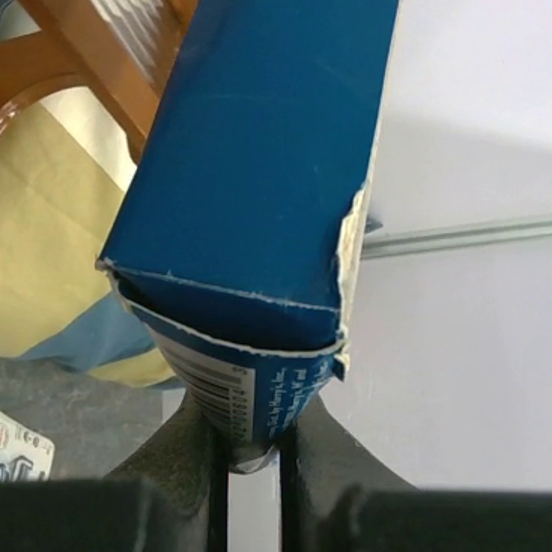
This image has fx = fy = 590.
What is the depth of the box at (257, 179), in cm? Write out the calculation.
Actual size ≈ 2.8 cm
Endpoints: (141, 162), (367, 196)
Size in the image = √((367 − 141)² + (196 − 162)²) = 229 px
Depth = focal length × actual size ÷ size in the image = 590 × 2.8 ÷ 229 = 7.2 cm
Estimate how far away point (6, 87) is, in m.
0.315
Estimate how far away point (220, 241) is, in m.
0.068
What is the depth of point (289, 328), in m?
0.068
